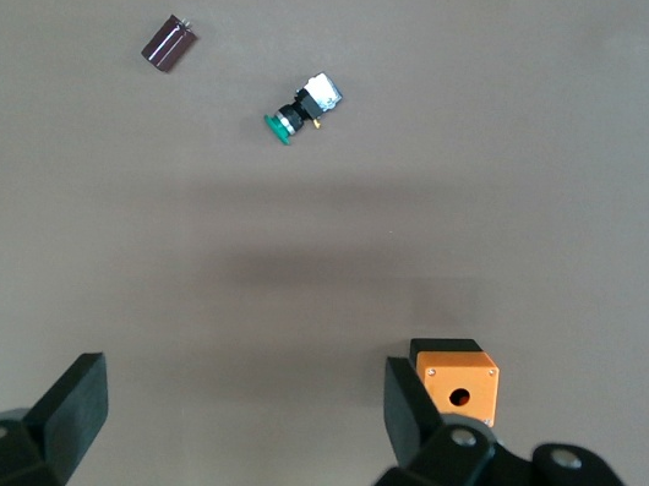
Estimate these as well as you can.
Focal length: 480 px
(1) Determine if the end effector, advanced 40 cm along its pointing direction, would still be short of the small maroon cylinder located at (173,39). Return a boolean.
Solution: false
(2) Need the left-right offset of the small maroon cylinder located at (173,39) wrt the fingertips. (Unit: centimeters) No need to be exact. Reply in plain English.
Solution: With respect to the gripper tips, the lateral displacement of the small maroon cylinder located at (173,39) is 9 cm left.
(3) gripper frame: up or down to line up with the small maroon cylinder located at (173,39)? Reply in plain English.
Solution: For pointing at the small maroon cylinder located at (173,39), the required vertical shift in gripper coordinates is up.
